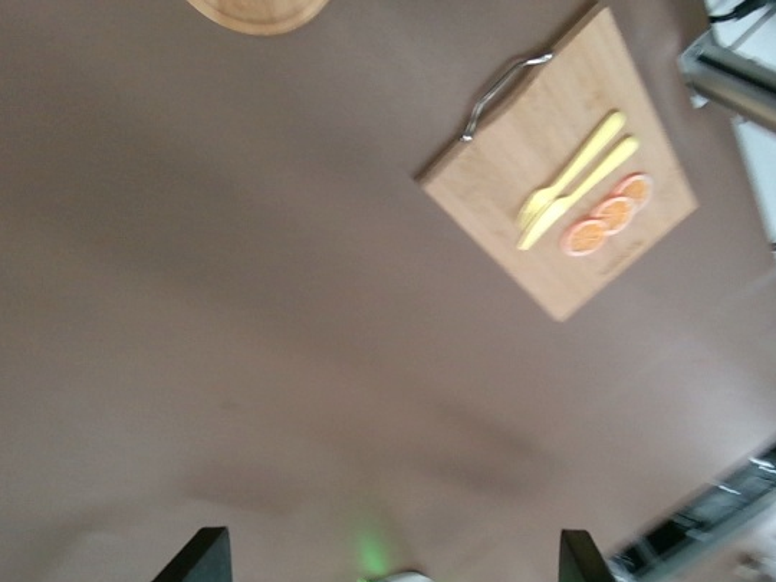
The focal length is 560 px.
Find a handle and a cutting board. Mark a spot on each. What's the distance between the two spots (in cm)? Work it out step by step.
Handle: at (522, 63), depth ≈ 53.3 cm
Cutting board: at (480, 180), depth ≈ 59.0 cm
Offset in the image plane ≈ 10.2 cm
Depth offset = 59.0 − 53.3 = 5.7 cm
Distance = √(offset in the image plane² + depth offset²) = √(10.2² + 5.7²) = 11.7 cm
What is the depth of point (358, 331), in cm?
69.2
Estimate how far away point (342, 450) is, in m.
0.84
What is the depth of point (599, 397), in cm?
101.6
